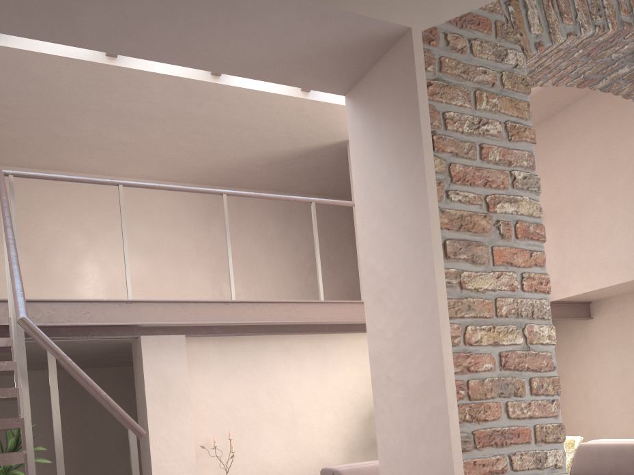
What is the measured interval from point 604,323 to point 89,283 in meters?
6.04

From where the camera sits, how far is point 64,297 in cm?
720

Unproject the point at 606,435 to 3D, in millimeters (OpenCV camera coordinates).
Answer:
(3434, 2277, 6948)

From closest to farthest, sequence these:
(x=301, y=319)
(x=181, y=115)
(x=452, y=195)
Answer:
(x=452, y=195) < (x=301, y=319) < (x=181, y=115)

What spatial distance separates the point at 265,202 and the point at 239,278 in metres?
1.13

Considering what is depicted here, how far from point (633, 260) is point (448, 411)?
5.39m

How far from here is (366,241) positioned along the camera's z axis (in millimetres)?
2078

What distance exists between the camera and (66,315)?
187 inches

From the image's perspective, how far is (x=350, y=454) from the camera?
6.22 m

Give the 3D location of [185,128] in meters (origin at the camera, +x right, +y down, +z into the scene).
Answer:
(-1.35, -1.08, 6.92)

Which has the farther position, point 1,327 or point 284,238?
point 284,238

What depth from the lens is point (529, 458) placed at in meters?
1.72

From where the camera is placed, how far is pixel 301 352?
20.8 feet

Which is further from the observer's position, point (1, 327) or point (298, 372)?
point (298, 372)

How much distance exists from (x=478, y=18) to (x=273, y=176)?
251 inches

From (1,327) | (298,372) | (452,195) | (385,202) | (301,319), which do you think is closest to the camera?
(452,195)

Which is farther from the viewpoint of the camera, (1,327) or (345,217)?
(345,217)

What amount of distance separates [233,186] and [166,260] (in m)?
1.38

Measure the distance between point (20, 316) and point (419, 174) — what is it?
5.91 feet

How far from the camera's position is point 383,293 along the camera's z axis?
1.97 meters

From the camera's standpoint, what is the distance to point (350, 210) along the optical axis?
9.32 m

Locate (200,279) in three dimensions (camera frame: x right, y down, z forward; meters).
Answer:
(-1.47, 0.52, 8.00)

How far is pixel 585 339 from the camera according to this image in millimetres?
7415
